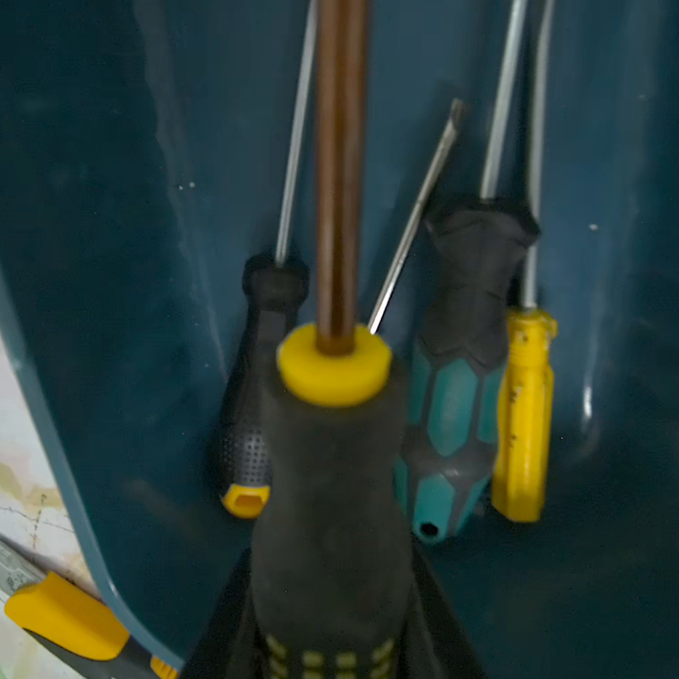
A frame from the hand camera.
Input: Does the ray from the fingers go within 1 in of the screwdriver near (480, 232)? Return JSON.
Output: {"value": false}
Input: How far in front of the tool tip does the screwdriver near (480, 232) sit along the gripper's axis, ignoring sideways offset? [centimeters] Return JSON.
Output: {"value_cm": 4.7}
